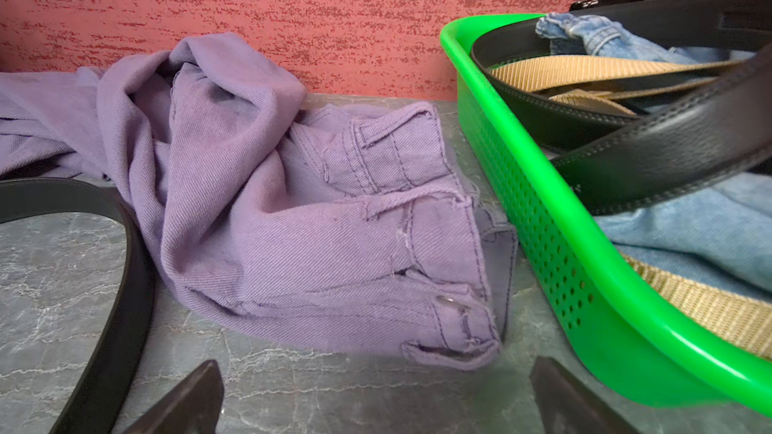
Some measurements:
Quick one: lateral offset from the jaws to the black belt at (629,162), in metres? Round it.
Right 0.11 m.
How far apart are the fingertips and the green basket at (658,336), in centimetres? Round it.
~10 cm.
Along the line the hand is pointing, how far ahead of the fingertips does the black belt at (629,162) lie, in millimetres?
~74 mm.
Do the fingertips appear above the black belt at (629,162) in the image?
No.
